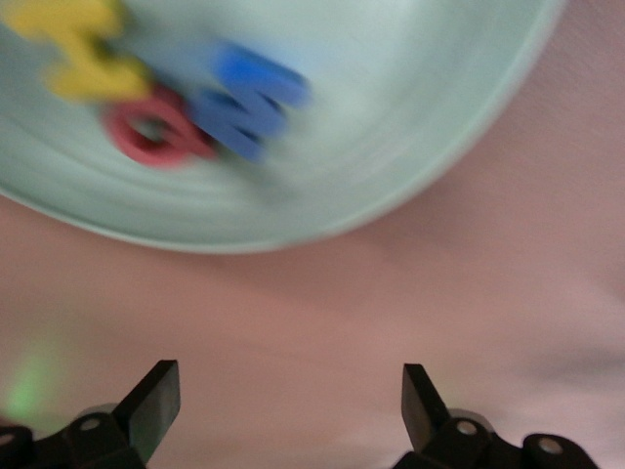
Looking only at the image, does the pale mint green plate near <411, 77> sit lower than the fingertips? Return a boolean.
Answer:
false
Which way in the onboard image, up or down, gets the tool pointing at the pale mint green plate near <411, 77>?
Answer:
up
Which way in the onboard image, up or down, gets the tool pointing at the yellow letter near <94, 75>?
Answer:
up
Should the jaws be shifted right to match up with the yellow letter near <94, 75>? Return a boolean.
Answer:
false
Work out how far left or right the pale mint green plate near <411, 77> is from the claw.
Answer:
right: 4.5 centimetres
